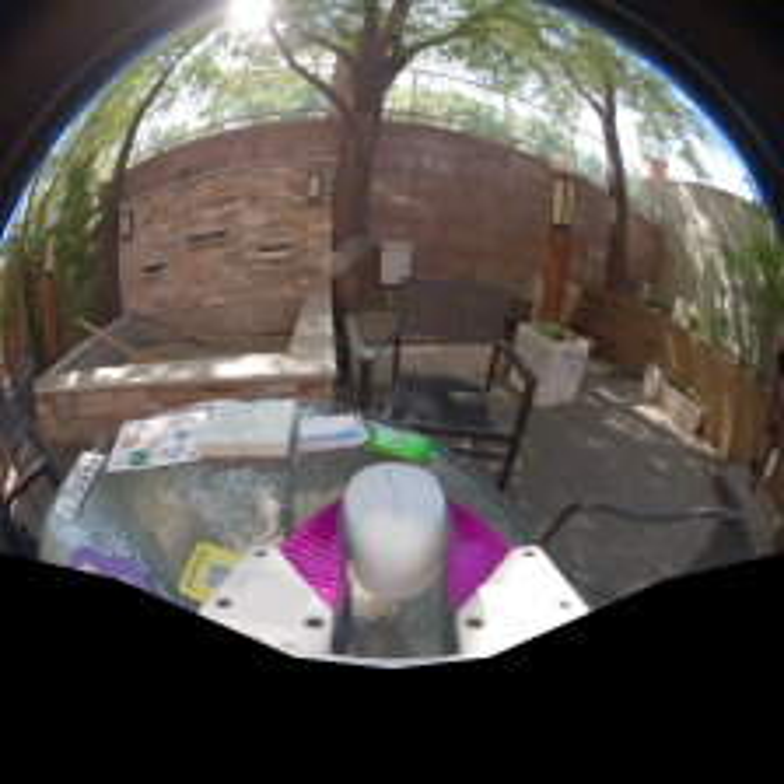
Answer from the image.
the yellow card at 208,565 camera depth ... 0.257 meters
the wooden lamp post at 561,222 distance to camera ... 1.997 meters
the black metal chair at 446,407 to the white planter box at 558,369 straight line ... 1.242 meters
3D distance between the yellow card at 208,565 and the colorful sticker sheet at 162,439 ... 0.290 meters
